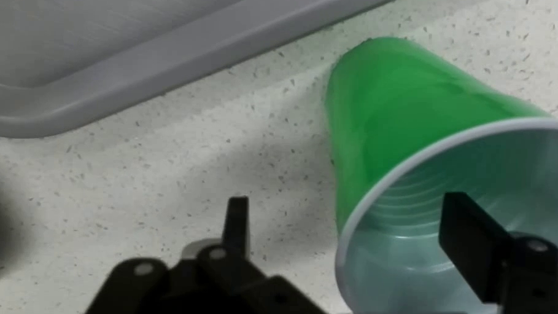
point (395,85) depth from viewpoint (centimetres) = 16.6
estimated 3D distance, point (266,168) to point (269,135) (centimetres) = 2.2
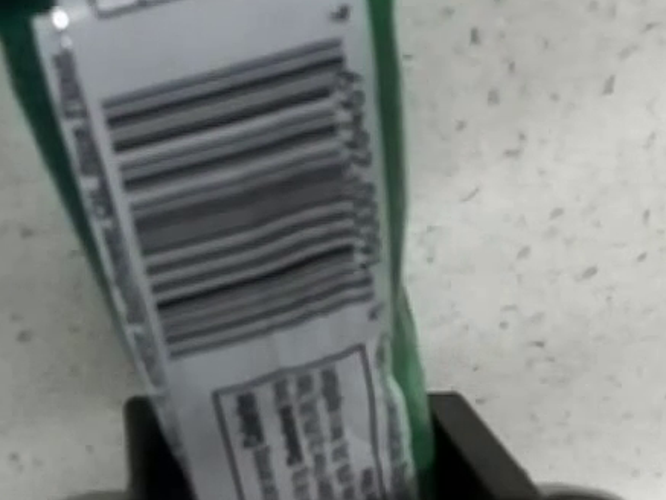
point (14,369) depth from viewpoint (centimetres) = 19.4
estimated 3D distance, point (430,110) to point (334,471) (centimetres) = 6.8
